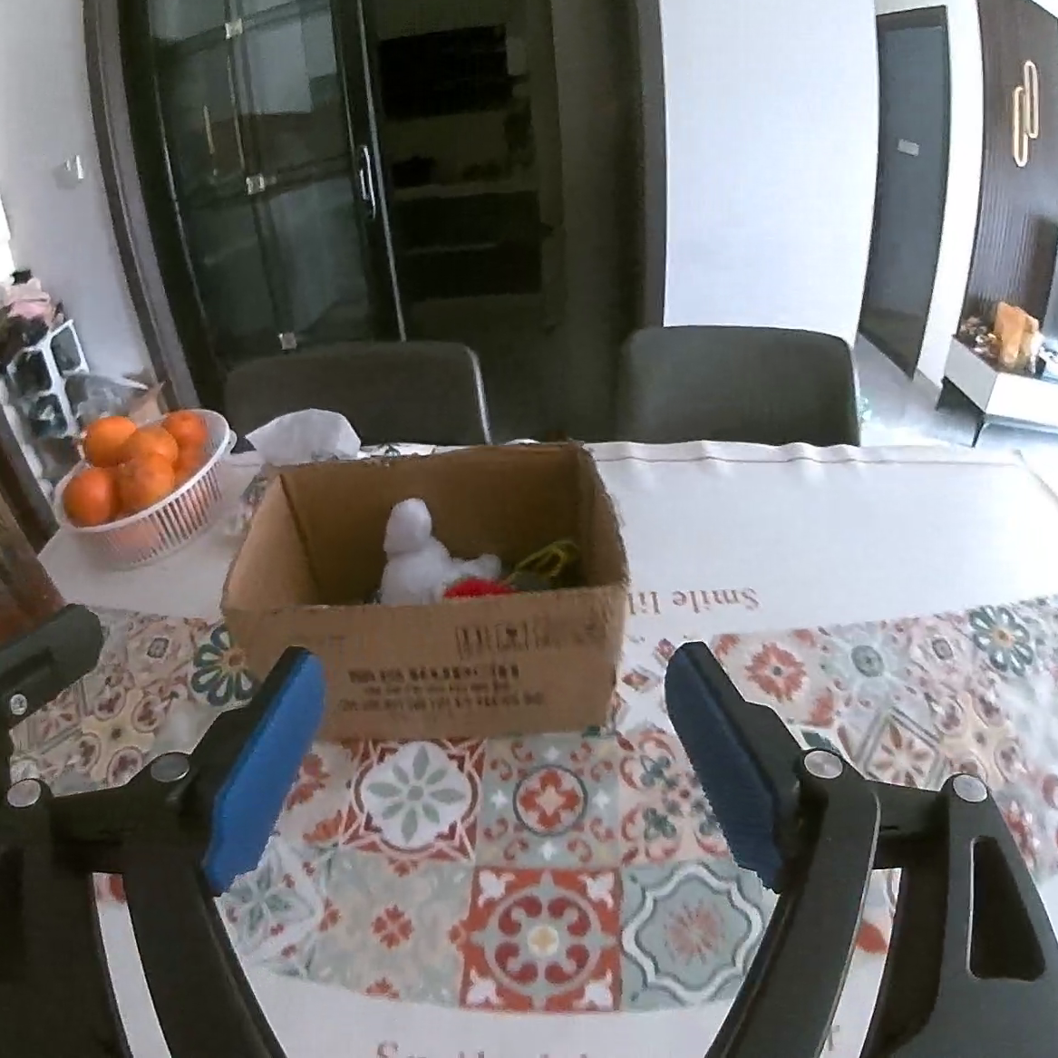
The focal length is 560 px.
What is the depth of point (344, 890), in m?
0.291
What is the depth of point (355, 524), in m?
0.435
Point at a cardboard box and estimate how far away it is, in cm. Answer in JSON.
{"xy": [527, 663], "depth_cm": 31.9}
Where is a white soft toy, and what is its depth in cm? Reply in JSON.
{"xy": [421, 565], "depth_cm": 41.6}
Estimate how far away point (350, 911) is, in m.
0.278
